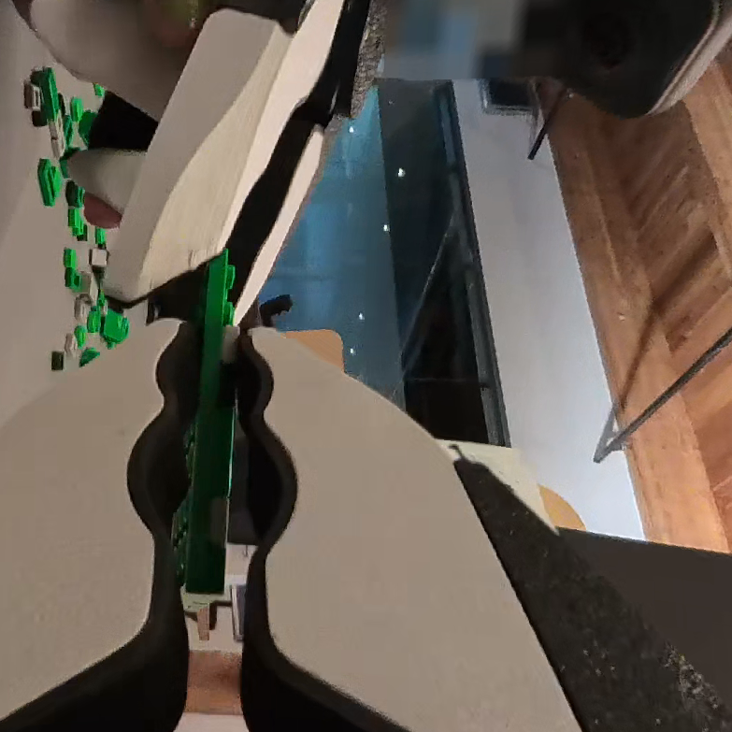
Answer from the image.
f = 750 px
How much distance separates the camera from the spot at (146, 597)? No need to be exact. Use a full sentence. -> The distance between the lens and the spot at (146, 597) is 7 cm.
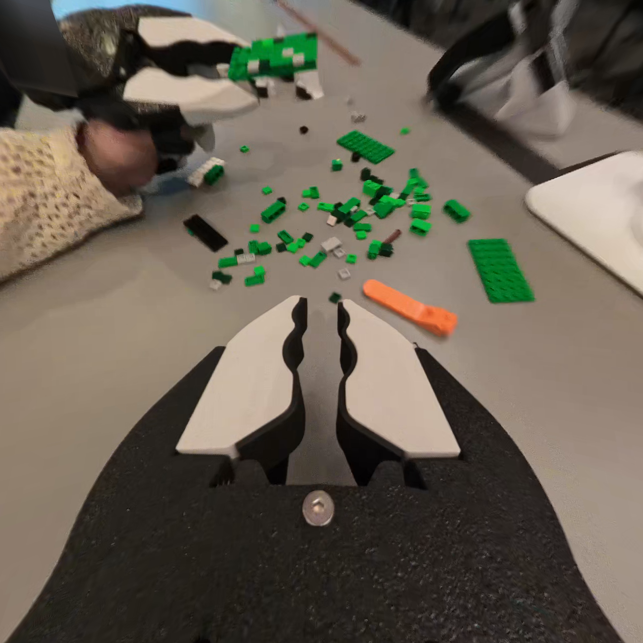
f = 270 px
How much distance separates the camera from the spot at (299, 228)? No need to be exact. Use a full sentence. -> The distance between the lens and the spot at (299, 228) is 26 cm.
